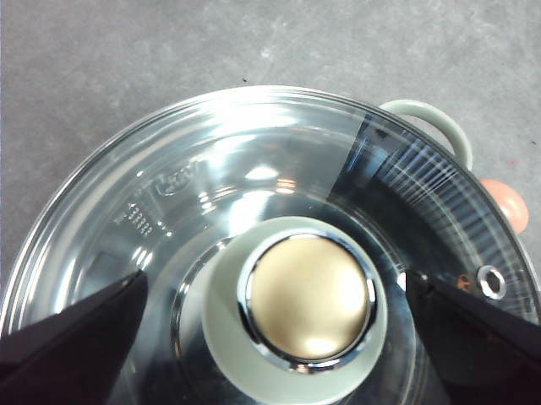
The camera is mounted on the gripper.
Q: Suppose the image is mirrored top-to-bottom; is the round knob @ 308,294 then positioned lower in it than the lid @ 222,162?
A: No.
Q: If they were exactly equal in size, which would fill less of the frame: the round knob or the lid?
A: The lid.
Q: Moving straight from the camera at a steady speed, which of the egg @ 511,204 or the round knob would be reached later?
A: The egg.
Q: For a vector drawn from the egg @ 511,204 to the round knob in image coordinates, does its horizontal component point left or right?
A: Left.
